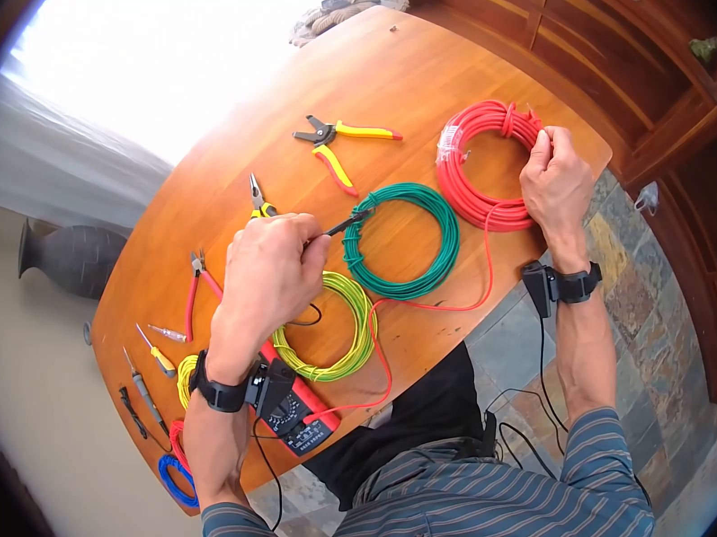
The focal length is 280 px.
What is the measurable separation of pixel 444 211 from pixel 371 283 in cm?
12.2

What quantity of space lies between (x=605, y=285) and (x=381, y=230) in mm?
1140

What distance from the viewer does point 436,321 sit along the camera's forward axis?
0.32 meters

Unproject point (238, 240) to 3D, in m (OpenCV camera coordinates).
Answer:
(-0.105, -0.024, 0.224)

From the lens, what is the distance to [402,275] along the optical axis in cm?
33.7

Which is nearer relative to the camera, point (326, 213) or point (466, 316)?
point (466, 316)

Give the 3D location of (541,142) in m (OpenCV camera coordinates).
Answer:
(0.206, -0.145, 0.238)

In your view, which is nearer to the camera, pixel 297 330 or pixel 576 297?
pixel 576 297

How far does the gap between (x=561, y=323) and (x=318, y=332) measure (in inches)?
12.15

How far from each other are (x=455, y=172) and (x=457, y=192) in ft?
0.08

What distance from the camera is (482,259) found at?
1.026 ft

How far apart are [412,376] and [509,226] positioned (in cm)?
21.5

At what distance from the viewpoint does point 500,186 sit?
0.32m

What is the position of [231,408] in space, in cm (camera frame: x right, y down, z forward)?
(-12.0, 13.0, 21.4)

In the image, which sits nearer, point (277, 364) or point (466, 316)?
point (277, 364)

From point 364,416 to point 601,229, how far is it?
1.26m

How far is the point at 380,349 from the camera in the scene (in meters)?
0.33

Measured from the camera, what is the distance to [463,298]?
12.30 inches

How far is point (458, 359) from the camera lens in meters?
0.53

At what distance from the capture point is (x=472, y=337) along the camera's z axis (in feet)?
3.12

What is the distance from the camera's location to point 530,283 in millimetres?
275

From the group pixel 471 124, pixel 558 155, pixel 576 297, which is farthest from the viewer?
pixel 471 124

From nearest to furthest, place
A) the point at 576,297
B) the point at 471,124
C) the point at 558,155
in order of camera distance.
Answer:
the point at 558,155 < the point at 576,297 < the point at 471,124
